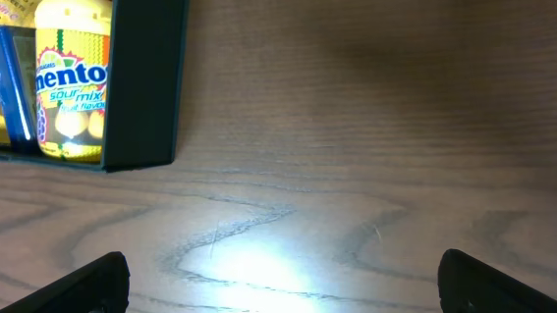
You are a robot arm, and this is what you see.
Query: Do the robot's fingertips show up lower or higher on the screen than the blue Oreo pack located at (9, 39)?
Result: Lower
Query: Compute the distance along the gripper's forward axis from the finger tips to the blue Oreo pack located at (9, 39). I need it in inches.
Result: 5.0 in
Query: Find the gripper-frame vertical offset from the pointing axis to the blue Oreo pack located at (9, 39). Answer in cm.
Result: Up 5.8 cm
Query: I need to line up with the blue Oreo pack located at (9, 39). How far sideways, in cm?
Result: Left 16.0 cm
